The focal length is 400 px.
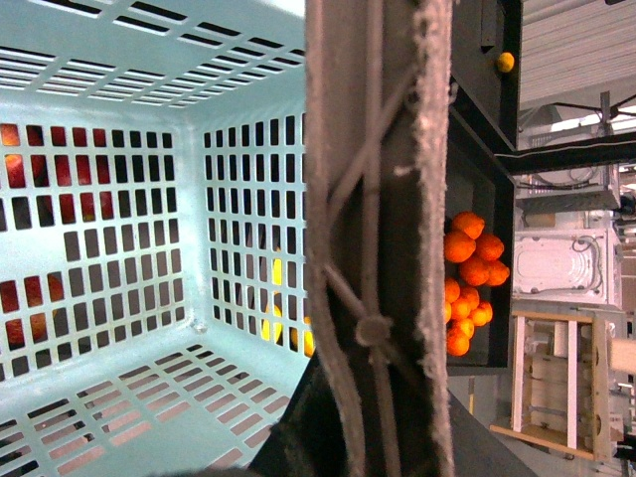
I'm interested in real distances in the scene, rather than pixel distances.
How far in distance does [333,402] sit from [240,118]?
268 mm

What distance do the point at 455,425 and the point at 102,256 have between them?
307 mm

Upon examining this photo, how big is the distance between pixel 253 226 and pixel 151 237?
0.09 meters

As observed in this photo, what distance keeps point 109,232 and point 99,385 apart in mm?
115

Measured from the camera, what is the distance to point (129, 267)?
321 mm

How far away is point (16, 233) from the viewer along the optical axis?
0.26m

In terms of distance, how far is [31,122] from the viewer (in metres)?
0.25

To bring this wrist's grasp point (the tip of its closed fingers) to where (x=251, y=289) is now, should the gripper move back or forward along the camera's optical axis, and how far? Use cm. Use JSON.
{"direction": "forward", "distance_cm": 23.0}

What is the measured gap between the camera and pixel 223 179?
353 mm

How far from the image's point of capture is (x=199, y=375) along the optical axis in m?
0.31

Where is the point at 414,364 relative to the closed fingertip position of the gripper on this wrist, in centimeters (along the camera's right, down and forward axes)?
(0.3, -0.1, -4.6)

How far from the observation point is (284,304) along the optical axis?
310 millimetres

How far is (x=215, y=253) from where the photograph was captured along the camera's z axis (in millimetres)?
359

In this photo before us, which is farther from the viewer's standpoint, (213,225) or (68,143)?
(213,225)

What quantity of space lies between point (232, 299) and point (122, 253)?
0.10m

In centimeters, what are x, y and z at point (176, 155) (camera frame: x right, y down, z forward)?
(-11.8, -7.4, 33.2)

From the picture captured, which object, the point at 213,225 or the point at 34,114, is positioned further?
the point at 213,225

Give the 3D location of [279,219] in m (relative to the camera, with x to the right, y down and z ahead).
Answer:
(-0.028, -0.018, 0.293)

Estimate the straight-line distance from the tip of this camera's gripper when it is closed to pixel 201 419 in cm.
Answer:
20.5

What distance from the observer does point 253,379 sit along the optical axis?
0.995ft

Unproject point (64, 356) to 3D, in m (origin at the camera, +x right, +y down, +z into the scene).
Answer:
(-0.189, 0.084, 0.293)

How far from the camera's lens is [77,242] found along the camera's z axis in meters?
0.29

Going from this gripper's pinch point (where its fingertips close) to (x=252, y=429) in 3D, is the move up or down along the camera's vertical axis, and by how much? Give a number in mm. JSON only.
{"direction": "down", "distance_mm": 99}

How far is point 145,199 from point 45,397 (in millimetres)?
160
